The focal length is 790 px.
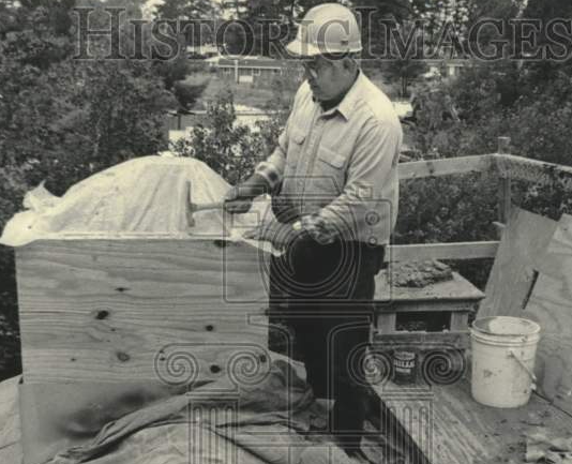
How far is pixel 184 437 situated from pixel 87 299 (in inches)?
30.3

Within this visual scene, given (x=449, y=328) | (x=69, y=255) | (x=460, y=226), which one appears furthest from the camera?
(x=460, y=226)

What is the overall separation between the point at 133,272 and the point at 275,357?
98 centimetres

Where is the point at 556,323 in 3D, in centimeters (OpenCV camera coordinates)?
(157, 53, 452)

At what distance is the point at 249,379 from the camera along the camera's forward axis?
3.78 metres

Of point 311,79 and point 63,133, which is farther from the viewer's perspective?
point 63,133

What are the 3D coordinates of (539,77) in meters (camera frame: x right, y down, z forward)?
(6.81, -4.14, 21.30)

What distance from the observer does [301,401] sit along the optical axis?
12.4ft

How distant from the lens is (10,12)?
15.1 m

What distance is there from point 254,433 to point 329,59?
172cm

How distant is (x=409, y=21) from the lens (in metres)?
17.0

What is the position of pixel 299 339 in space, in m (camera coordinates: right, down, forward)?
(0.07, 0.53, 3.91)

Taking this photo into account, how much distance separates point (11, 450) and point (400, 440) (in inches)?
78.6

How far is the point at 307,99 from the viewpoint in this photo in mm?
4012

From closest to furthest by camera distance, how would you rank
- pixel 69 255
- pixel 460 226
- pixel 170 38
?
pixel 69 255 → pixel 460 226 → pixel 170 38

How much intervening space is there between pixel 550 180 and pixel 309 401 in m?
2.02

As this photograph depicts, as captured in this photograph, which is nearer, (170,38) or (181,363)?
(181,363)

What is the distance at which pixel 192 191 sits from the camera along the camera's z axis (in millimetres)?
4106

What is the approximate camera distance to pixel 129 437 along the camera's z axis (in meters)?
3.45

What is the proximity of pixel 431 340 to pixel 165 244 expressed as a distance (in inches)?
84.7

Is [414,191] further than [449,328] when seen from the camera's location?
Yes

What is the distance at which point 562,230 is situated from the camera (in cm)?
475

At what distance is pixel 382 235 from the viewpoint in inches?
144
